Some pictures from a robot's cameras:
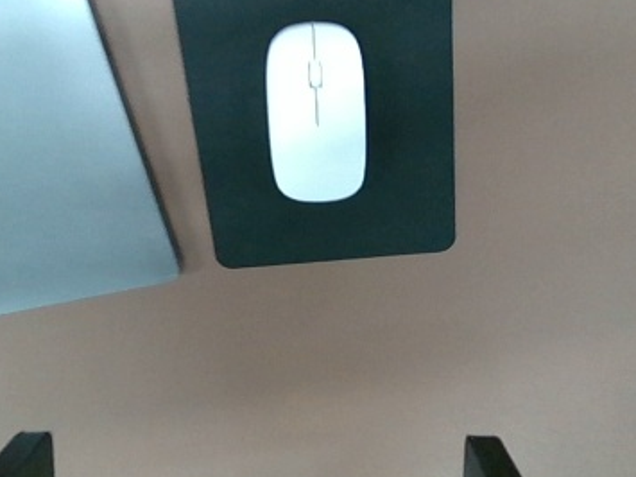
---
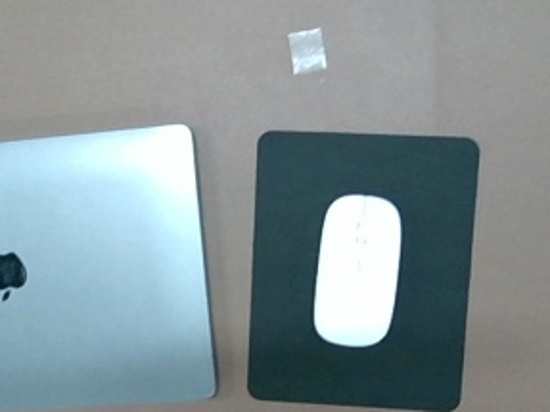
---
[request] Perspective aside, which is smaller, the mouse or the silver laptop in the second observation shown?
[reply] mouse
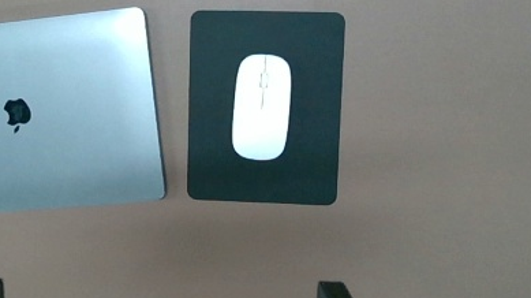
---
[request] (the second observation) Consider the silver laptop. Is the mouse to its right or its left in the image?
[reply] right
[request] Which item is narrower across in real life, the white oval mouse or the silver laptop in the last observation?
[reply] white oval mouse
